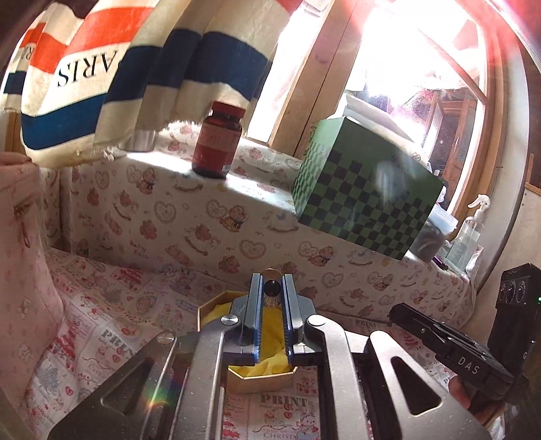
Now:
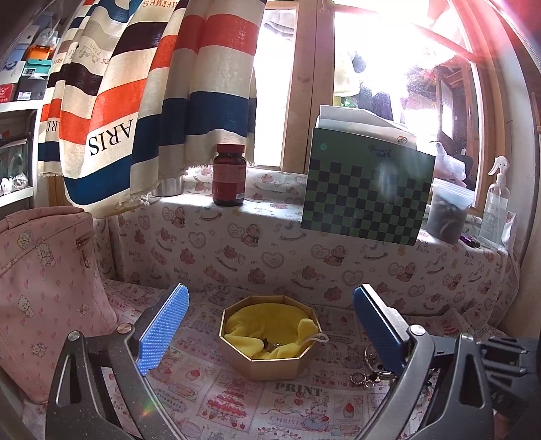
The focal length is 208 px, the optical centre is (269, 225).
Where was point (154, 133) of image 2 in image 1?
[144, 70]
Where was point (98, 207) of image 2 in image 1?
[51, 154]
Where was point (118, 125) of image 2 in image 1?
[100, 55]
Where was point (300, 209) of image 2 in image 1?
[290, 197]
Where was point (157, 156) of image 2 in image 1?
[141, 98]
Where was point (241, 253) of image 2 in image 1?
[217, 236]
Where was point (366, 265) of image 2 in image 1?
[349, 270]
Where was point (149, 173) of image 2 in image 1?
[125, 119]
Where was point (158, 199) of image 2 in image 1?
[125, 153]
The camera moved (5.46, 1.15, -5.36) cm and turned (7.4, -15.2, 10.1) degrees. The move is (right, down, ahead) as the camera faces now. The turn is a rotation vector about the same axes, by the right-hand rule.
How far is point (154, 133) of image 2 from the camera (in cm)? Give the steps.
Match in image 1: (144, 70)
Lens distortion: too large to triangulate
Estimated depth ~ 23.7 cm
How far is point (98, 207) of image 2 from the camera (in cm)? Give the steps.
Match in image 1: (51, 154)
Lens distortion: too large to triangulate
Estimated depth ~ 32.5 cm
